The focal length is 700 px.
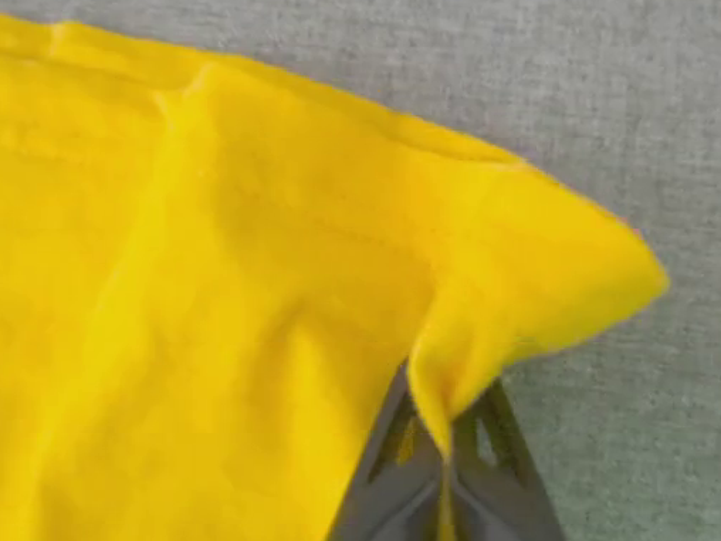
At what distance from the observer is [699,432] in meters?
0.13

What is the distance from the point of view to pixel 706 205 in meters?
0.13

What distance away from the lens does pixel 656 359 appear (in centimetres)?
13.1

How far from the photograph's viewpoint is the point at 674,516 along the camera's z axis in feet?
0.40

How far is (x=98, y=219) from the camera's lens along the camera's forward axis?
16.9 cm

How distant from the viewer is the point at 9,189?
175 mm

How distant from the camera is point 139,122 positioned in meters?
0.17
